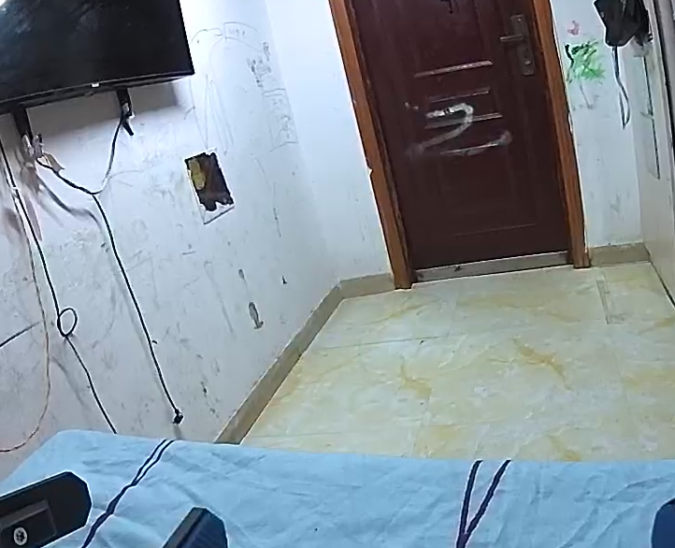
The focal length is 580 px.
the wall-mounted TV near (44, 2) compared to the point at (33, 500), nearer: The point at (33, 500)
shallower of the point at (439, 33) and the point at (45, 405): The point at (45, 405)
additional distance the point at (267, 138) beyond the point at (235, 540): 208 centimetres
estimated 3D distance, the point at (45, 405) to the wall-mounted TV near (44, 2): 91 centimetres
